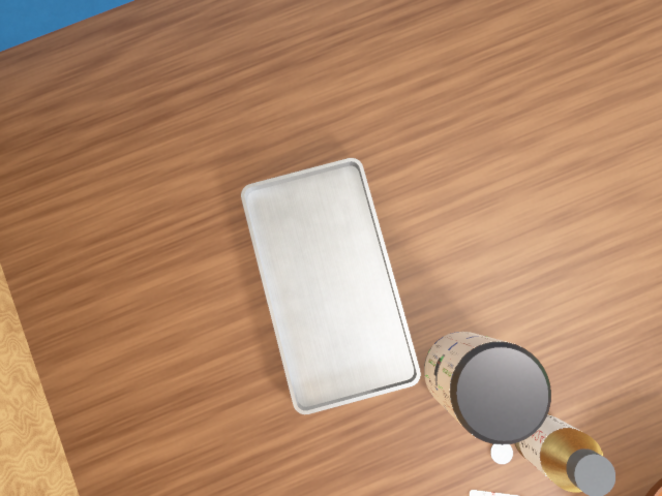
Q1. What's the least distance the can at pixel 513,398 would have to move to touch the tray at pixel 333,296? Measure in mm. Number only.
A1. 6

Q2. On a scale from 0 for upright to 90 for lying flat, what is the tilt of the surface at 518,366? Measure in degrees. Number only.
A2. 90

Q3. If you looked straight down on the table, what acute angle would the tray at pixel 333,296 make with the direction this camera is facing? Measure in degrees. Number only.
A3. 12

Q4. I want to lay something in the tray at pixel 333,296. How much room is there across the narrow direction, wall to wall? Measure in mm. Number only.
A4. 113

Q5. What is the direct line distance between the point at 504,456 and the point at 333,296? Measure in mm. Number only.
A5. 217

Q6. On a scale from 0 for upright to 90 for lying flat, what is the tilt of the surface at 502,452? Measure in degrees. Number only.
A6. 90

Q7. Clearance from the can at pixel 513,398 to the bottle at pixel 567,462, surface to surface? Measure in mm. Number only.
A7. 32

